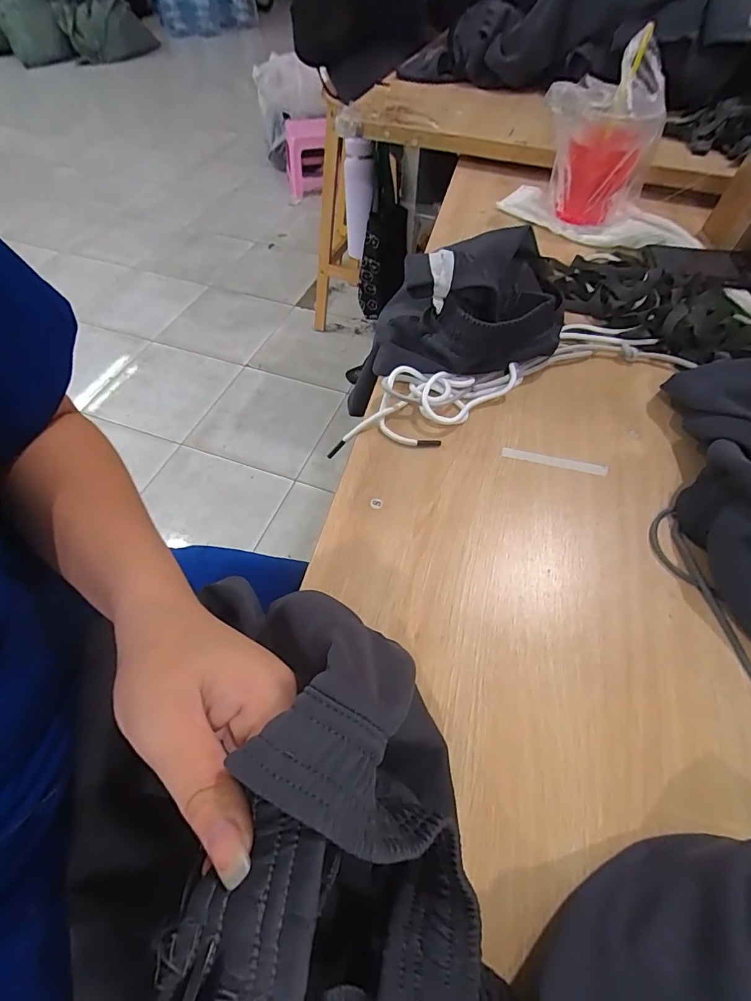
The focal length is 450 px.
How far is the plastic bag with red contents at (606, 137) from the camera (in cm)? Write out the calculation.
Endpoints: (652, 24), (563, 223)
Real size ≈ 30.9 cm
Size in the image = sqrt((652 - 563)^2 + (223 - 24)^2) = 218 px
Depth = focal length * real size / size in the image = 450 * 30.9 / 218 = 63.8 cm
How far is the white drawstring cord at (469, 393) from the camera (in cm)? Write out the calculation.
Endpoints: (328, 456), (693, 363)
Real size ≈ 40.0 cm
Size in the image = sqrt((693 - 328)^2 + (456 - 363)^2) = 377 px
Depth = focal length * real size / size in the image = 450 * 40.0 / 377 = 47.7 cm
